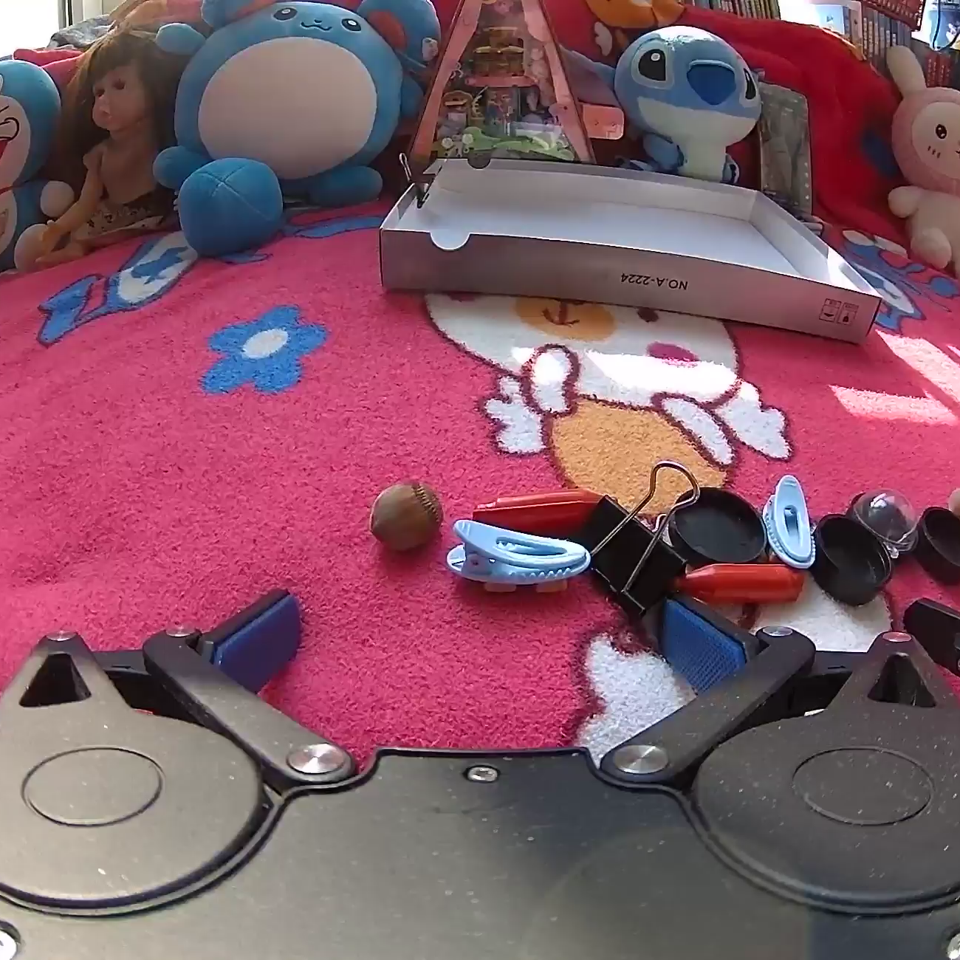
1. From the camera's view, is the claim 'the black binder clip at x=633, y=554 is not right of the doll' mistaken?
yes
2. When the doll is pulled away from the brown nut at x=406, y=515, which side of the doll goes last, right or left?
right
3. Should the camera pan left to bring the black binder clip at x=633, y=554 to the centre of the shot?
no
